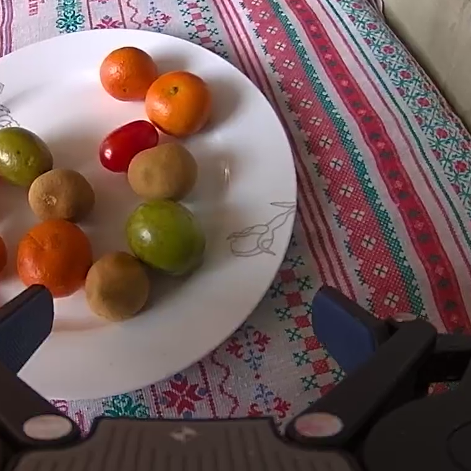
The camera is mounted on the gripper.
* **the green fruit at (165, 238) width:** 3 cm
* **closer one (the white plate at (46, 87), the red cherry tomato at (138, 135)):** the red cherry tomato
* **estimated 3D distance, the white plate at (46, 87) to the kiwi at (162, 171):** 10 cm
